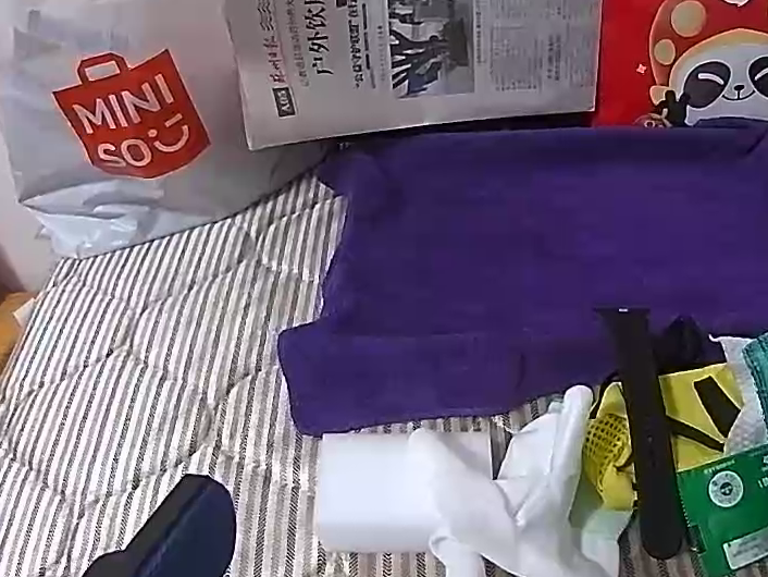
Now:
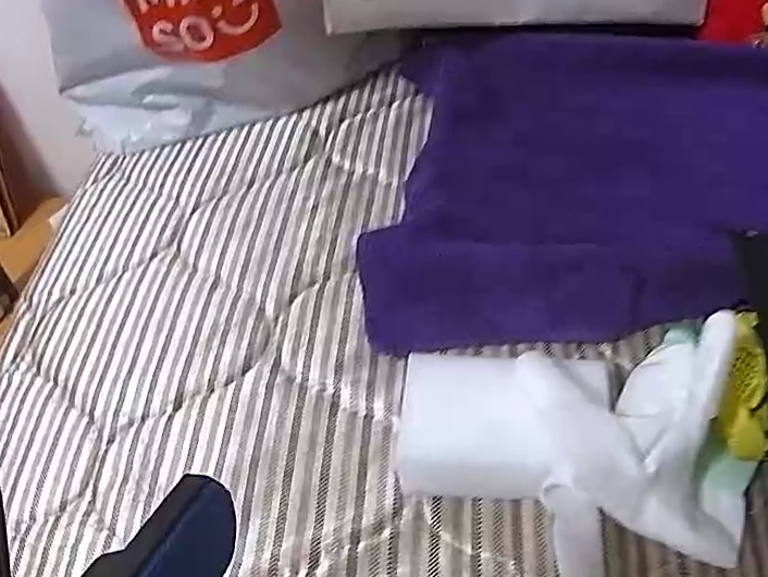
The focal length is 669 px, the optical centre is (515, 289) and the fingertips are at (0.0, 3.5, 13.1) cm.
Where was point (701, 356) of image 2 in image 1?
[560, 425]
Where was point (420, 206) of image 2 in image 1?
[335, 302]
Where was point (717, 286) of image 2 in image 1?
[596, 359]
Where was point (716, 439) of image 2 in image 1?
[589, 494]
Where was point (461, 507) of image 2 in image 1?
[374, 561]
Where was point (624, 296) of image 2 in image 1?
[512, 374]
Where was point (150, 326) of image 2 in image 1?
[110, 414]
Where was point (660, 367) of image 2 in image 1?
[534, 435]
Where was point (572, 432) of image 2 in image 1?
[454, 495]
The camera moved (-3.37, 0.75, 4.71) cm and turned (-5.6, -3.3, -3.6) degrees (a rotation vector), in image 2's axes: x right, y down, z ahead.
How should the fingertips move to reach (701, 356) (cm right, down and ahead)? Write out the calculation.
Same point in image 1: (560, 425)
Lens distortion: small
With the camera's turn undone = (560, 425) rotated by (5.6, 3.3, 3.6) degrees = (591, 362)
Disparity in x = 591 - 701 = -110 px
Pixels from centre = 591 - 515 = 76 px
Depth = (focal length · move right - pixels from centre · move ahead) / disparity = (669 · (-3.37) - 76 · 4.71) / (-110) = (-2254.53 - 357.96) / (-110) = -2612.49 / (-110) = 23.7 cm
Right of the camera ≈ 6.8 cm
Down from the camera ≈ 2.5 cm
From the fingertips = (right, down, depth) - fingertips = (6.8, 2.5, 23.7) - (0.0, 3.5, 13.1) = (6.8, -1.0, 10.6) cm
Between the fingers? no
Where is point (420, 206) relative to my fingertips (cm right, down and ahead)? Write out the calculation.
Same point in image 1: (335, 302)
Lens distortion: too large to triangulate
Depth ≈ 31.4 cm
Right of the camera = (x - centre x) · depth / focal length = (420 - 515) · 31.4 / 669 = -4.5 cm
Down from the camera = (y - centre y) · depth / focal length = (206 - 289) · 31.4 / 669 = -3.9 cm
From the fingertips = (right, down, depth) - fingertips = (-4.5, -3.9, 31.4) - (0.0, 3.5, 13.1) = (-4.5, -7.4, 18.3) cm
Between the fingers? no
